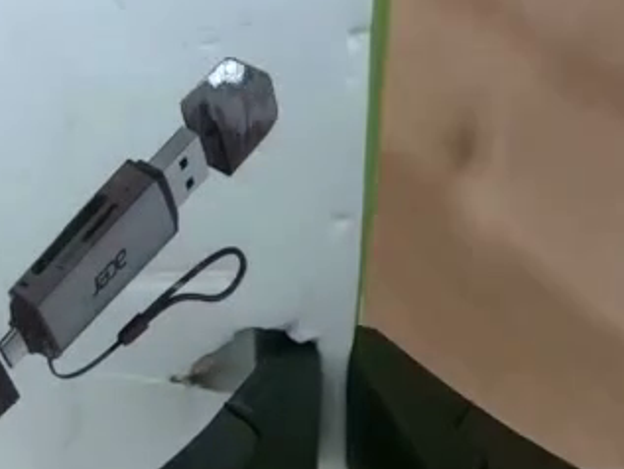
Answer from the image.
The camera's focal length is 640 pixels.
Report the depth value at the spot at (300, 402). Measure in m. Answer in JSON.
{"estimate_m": 0.077}

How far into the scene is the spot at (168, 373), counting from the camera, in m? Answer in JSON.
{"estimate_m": 0.097}

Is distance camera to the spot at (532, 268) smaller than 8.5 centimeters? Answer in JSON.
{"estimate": false}

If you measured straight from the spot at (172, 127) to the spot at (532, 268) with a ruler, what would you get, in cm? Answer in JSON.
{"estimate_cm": 8.4}

